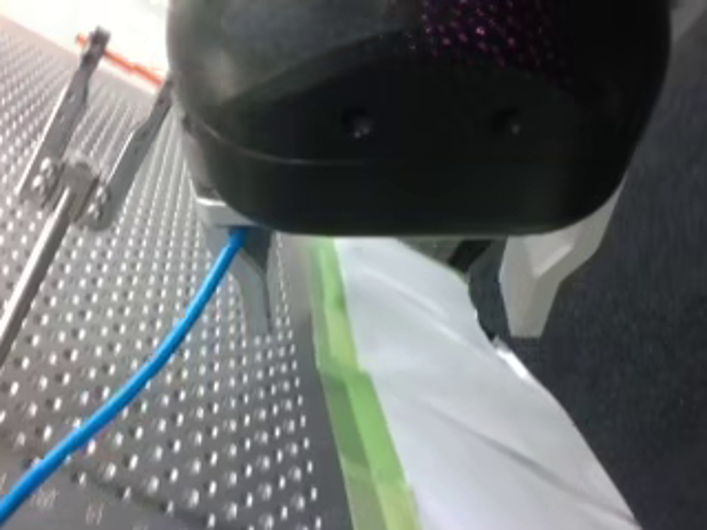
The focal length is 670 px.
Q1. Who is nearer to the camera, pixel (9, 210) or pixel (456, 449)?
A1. Pixel (9, 210).

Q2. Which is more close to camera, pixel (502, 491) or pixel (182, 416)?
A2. Pixel (182, 416).

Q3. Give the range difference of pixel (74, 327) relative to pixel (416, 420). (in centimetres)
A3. Approximately -14.2 cm.

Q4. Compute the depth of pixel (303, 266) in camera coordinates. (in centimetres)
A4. Approximately 64.0 cm.

